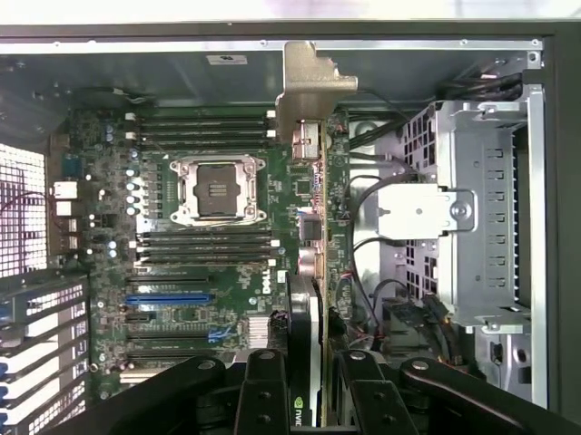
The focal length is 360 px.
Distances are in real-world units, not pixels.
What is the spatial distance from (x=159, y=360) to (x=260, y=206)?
7.92 inches

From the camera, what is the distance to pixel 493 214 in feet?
1.020

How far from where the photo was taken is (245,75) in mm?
308

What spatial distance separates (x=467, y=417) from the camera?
0.281 ft

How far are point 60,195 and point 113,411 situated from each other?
1.130ft

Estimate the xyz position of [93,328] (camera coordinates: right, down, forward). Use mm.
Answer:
(-215, 117, 388)

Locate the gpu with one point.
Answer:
(309, 213)

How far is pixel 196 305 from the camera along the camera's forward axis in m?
0.388

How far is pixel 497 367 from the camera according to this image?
301mm

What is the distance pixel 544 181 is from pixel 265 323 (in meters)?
0.281

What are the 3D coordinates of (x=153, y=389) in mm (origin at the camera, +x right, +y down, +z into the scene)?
(-33, 41, 87)

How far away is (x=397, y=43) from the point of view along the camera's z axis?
24.2 cm

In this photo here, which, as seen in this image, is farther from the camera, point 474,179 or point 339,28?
point 474,179

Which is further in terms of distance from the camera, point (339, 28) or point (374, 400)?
point (339, 28)

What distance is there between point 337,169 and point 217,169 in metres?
0.130

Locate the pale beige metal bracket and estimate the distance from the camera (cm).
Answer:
[315, 76], 11.9 cm

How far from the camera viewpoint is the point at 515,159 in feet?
1.025

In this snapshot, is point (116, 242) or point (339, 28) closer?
point (339, 28)

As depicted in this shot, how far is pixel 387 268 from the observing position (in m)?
0.406
